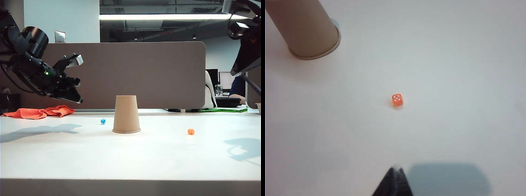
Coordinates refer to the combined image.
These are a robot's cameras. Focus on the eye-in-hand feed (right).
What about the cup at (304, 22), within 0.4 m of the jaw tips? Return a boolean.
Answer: True
